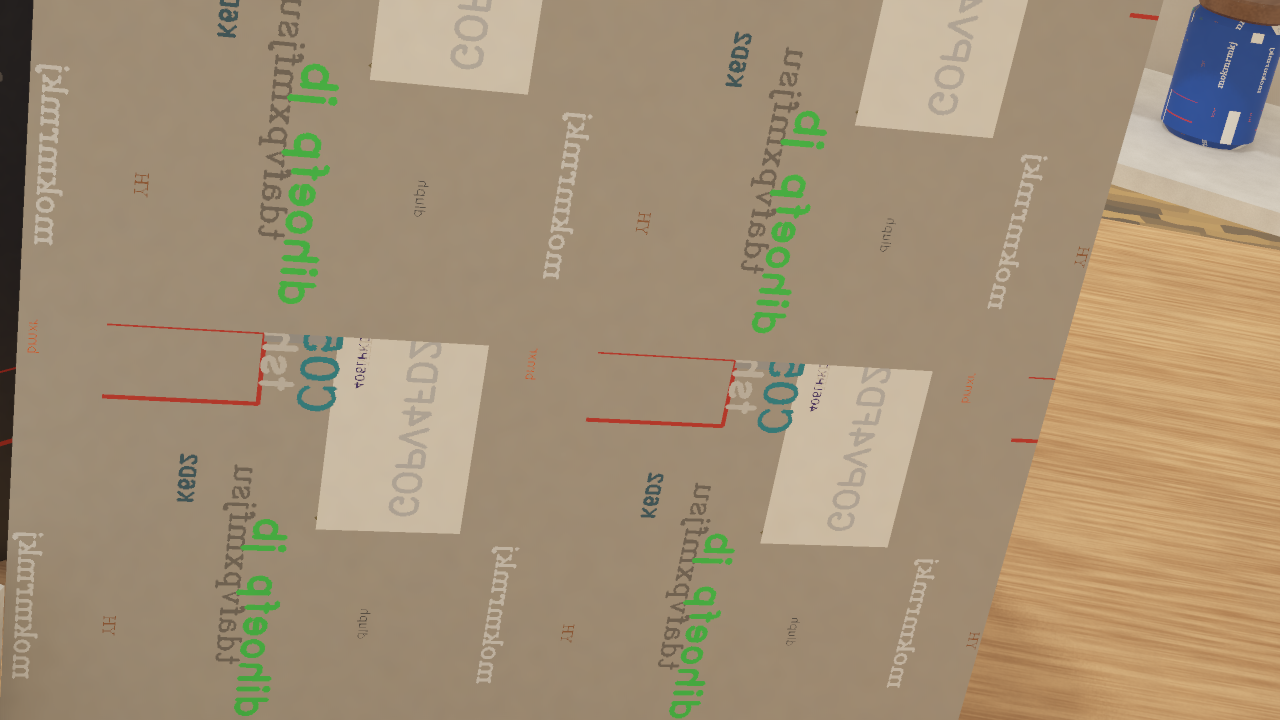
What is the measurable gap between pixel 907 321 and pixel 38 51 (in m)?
0.127

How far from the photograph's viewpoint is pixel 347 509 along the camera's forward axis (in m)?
0.288

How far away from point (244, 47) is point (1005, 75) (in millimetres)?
104

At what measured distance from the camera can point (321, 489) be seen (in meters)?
0.285

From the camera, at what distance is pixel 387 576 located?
0.965ft

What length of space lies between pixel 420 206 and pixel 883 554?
0.095 meters

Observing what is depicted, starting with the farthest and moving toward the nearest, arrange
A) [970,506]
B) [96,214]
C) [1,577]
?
1. [1,577]
2. [970,506]
3. [96,214]

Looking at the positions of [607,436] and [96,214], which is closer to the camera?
[96,214]

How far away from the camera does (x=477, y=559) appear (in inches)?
11.66

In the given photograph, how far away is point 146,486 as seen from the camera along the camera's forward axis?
279 mm

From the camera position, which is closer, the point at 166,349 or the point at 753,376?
the point at 166,349

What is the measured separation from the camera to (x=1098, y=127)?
0.288 m

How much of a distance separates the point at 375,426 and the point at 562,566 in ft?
0.124

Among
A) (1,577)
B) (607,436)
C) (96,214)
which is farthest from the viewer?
(1,577)

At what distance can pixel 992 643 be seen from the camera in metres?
0.451

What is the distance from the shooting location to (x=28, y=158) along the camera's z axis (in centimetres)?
25.5

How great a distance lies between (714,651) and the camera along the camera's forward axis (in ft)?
1.029

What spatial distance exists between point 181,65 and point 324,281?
0.035 meters

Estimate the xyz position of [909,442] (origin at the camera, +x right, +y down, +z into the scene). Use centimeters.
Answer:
(4.1, 1.2, 30.5)

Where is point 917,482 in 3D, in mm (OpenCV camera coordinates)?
(42, 19, 308)

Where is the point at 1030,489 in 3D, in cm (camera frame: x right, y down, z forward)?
(10.2, 3.4, 52.5)
